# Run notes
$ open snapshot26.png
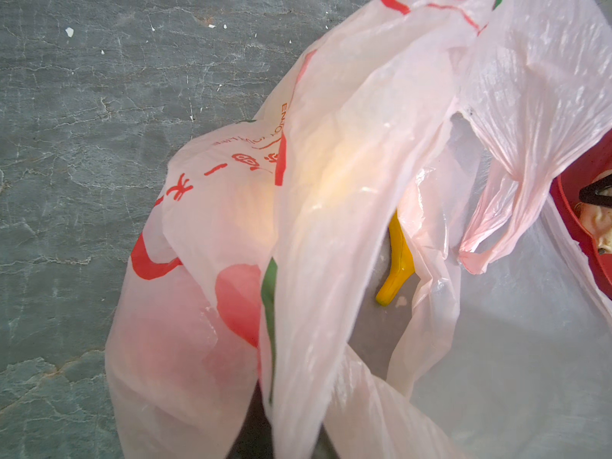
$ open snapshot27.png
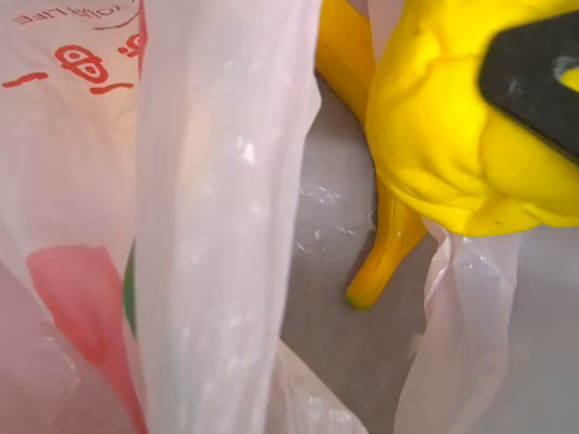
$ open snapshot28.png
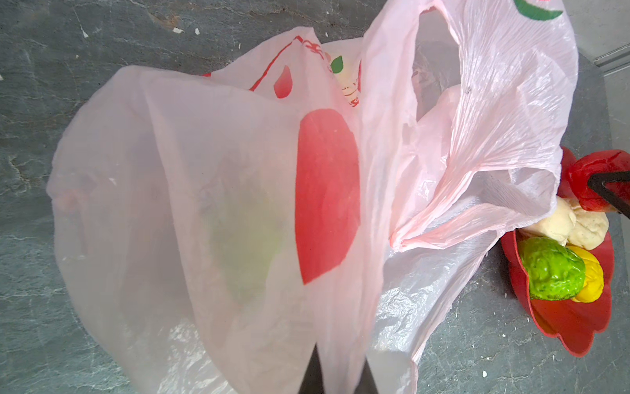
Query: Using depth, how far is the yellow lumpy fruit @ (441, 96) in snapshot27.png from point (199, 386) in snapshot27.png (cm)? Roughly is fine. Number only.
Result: 8
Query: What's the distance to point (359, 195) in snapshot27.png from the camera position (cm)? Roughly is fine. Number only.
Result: 26
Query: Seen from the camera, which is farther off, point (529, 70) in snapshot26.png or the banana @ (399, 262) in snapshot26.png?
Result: banana @ (399, 262) in snapshot26.png
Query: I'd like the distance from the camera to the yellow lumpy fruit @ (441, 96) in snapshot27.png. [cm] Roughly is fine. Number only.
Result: 12
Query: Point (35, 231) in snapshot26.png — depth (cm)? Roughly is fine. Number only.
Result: 17
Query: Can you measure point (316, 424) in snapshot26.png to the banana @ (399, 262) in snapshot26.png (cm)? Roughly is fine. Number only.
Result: 19
